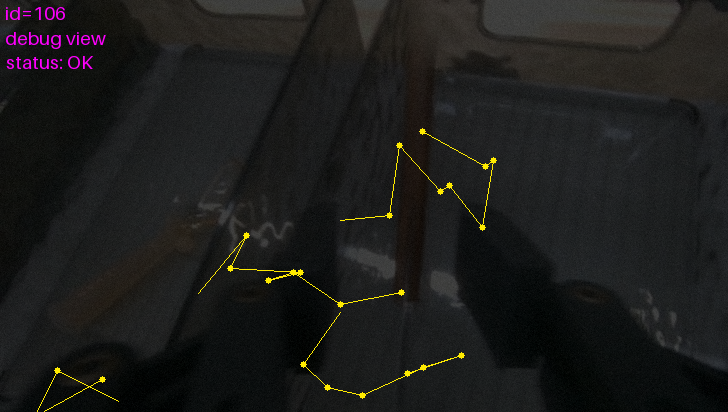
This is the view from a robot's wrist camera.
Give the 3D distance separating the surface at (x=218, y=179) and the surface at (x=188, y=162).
~1.2 inches
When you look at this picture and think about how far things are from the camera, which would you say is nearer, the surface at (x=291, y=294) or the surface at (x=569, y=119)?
The surface at (x=291, y=294)
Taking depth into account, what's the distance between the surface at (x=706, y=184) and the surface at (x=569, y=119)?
~2.7 inches
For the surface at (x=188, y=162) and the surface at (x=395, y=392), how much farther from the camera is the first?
~3.0 inches
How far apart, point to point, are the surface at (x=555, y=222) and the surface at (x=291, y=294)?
~6.2 inches
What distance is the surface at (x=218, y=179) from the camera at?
~9.1 inches
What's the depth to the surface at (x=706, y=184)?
~6.8 inches
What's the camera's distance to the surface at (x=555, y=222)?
~7.4 inches
